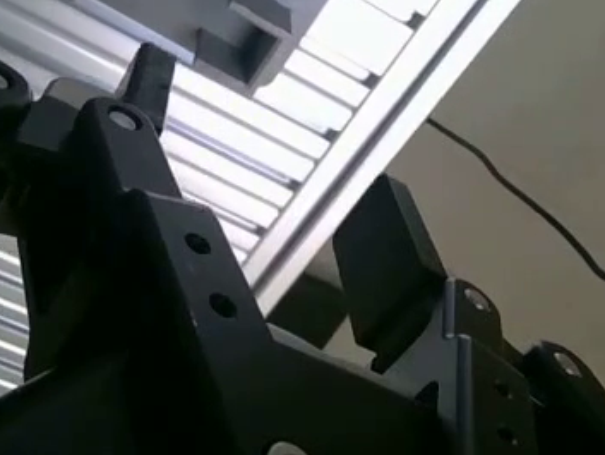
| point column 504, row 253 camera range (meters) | 1.528 |
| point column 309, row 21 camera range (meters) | 0.337 |
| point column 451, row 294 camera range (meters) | 0.120 |
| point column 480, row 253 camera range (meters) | 1.525 |
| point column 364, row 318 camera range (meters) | 0.136 |
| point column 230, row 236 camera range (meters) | 0.426 |
